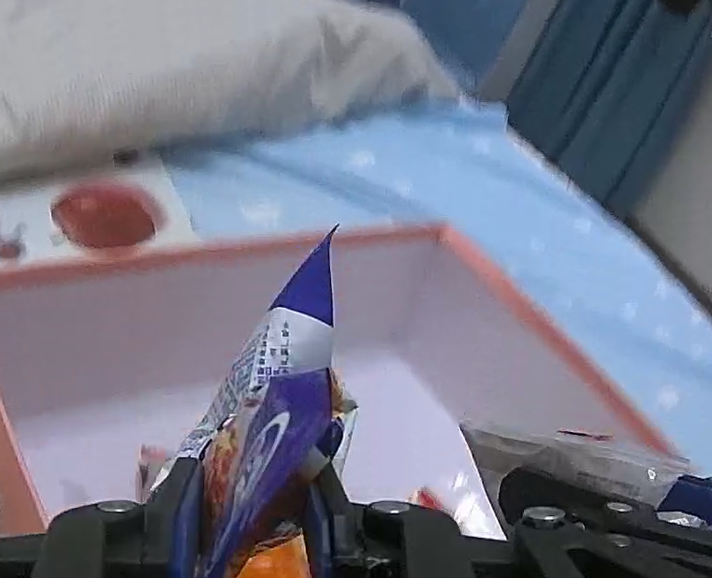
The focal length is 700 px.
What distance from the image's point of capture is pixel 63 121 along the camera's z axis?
523 mm

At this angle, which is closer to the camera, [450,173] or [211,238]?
[211,238]

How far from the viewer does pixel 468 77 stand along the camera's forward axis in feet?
5.745

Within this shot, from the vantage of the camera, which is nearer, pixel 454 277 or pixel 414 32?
pixel 454 277

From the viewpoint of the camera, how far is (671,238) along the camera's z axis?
2.315m

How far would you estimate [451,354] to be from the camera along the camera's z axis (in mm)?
508

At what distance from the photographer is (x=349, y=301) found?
1.608ft

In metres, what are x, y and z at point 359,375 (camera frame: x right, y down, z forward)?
(0.003, 0.064, 0.518)

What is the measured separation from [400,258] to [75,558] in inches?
16.43

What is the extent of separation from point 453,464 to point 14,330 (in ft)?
1.003

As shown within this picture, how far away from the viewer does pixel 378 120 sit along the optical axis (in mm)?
879

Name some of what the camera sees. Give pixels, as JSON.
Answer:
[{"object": "purple-and-orange snack bag", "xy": [275, 417]}]

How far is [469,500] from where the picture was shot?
18.07 inches

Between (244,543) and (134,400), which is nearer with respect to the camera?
(244,543)

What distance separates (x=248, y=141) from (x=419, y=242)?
0.294 metres

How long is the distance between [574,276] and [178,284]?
0.524 metres

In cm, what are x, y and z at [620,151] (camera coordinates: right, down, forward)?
(93.2, -47.4, 229.2)

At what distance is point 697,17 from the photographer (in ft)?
6.373
